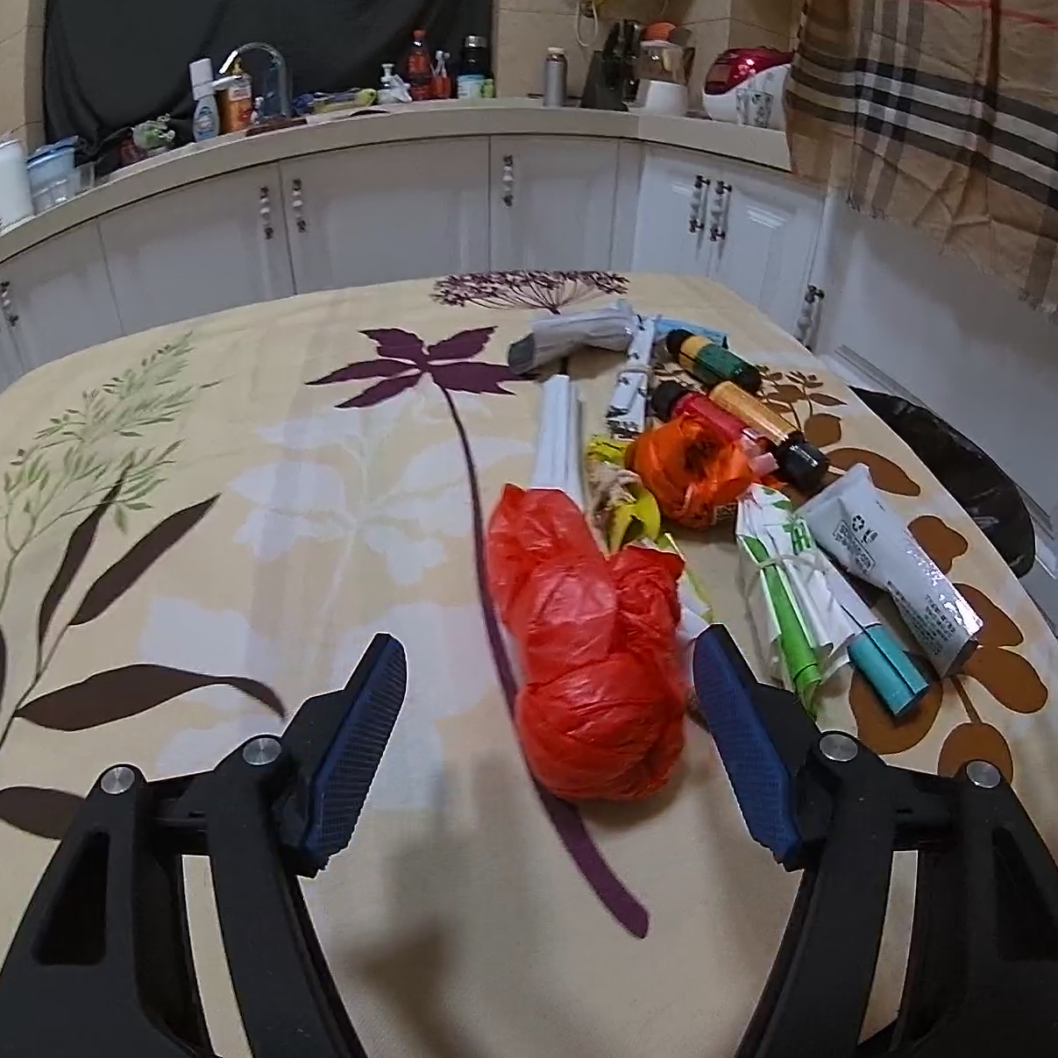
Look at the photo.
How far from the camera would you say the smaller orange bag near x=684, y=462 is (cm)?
19.8 cm
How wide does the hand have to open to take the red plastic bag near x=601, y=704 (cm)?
3.9 cm
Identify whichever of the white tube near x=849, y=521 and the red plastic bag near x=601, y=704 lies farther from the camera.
The white tube
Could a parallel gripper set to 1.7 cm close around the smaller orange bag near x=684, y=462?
No
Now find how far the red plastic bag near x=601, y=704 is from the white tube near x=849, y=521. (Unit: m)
0.136 m
